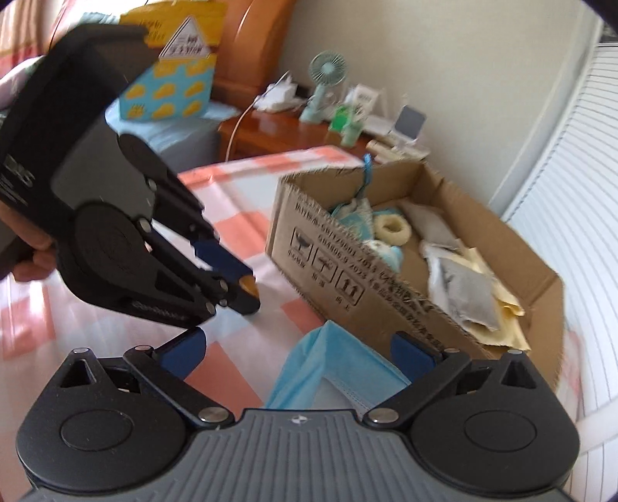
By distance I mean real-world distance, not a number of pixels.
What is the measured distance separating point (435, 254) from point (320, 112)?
1.945ft

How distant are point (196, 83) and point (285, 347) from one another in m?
0.661

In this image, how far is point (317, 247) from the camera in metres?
0.198

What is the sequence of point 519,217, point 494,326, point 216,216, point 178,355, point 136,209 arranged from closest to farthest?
point 178,355, point 136,209, point 494,326, point 216,216, point 519,217

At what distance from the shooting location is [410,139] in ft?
1.976

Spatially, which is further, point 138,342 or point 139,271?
point 138,342

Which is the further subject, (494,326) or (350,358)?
(494,326)

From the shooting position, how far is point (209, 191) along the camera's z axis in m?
0.300

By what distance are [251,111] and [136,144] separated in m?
0.622

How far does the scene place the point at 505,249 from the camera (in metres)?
0.300

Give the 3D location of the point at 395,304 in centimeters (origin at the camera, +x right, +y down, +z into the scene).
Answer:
(5.7, 2.3, 16.5)

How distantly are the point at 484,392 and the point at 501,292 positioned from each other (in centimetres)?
28.4

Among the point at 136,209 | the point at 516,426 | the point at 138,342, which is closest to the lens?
the point at 516,426

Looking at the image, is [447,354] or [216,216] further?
[216,216]

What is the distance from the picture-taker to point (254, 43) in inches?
24.16

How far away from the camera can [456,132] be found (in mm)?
730

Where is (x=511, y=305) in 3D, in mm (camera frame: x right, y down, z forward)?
(231, 44, 250)

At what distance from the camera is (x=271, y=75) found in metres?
0.721

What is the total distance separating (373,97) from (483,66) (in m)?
0.425

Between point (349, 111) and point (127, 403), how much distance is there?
0.693m

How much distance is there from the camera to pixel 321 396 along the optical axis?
179 mm

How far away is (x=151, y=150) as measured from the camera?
0.563 feet

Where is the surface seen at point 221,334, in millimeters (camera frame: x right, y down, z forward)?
(-55, 49, 196)
